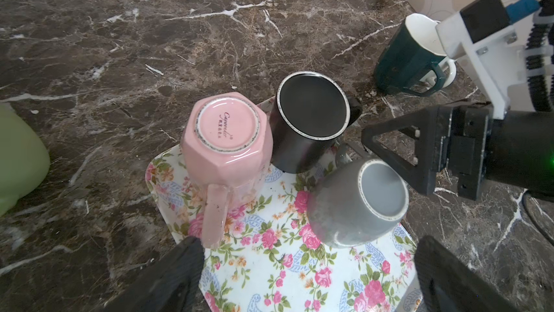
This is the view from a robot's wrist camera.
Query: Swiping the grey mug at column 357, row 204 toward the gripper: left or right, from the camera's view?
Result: left
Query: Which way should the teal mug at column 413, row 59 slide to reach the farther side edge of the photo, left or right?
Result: left
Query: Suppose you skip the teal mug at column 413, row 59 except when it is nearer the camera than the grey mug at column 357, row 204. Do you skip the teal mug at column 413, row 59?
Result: yes
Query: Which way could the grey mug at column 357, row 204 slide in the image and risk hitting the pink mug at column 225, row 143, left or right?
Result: left
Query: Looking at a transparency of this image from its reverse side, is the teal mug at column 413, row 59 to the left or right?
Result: left
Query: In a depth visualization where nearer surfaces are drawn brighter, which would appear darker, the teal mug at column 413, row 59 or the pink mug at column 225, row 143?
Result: the teal mug
